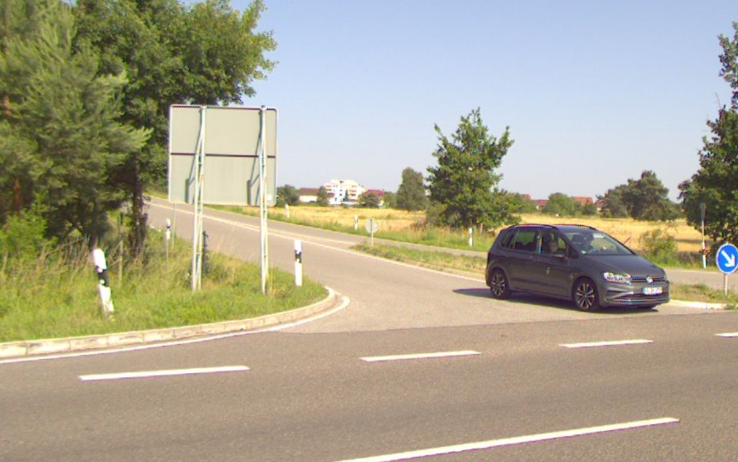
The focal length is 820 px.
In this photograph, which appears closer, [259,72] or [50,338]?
[50,338]

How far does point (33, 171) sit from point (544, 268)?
384 inches

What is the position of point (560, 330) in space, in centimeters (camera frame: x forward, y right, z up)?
(1183, 279, -139)

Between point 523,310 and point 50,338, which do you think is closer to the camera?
point 50,338

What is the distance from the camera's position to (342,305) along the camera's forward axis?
15.0 metres

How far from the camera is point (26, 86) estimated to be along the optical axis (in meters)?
14.7

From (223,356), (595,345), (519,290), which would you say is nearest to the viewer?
(223,356)

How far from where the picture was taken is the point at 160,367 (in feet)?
28.2

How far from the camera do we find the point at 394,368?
864 centimetres

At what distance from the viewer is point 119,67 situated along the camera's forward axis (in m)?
17.1

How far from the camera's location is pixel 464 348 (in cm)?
1009

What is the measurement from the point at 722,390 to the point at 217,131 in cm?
1068

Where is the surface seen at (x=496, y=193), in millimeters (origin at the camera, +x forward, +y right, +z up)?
(47223, 7398, 2093)

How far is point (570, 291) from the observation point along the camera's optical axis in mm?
15420

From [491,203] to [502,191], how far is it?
1.83 metres

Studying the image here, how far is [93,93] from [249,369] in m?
9.54

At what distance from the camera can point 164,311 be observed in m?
12.0

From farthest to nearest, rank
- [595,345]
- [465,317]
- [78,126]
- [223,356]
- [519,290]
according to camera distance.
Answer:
[519,290] → [78,126] → [465,317] → [595,345] → [223,356]

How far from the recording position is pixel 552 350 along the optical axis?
32.5 ft

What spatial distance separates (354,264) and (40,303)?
1352 cm

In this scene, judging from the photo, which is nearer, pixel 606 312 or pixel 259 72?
pixel 606 312

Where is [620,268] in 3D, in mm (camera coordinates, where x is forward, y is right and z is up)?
(14816, 4617, -662)

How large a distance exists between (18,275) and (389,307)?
6.26 m
